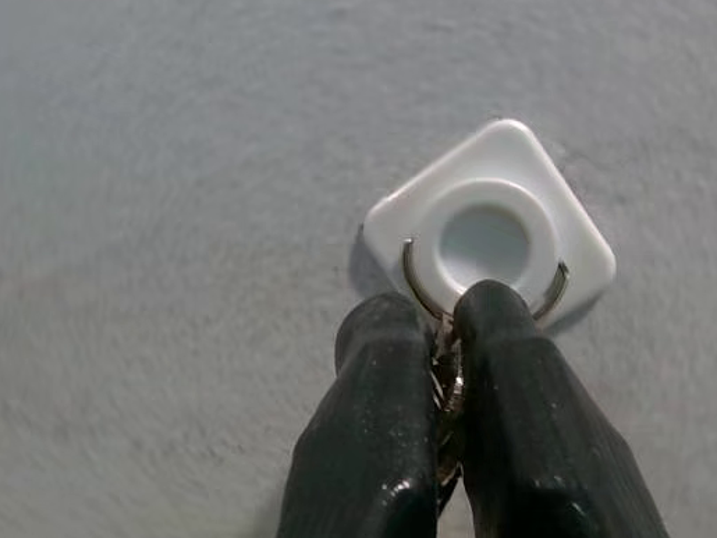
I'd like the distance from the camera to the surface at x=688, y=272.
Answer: 10.6 cm
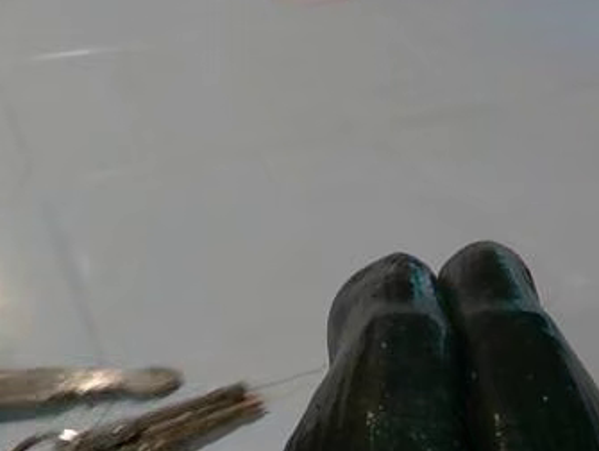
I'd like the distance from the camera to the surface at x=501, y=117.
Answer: 29.3 cm
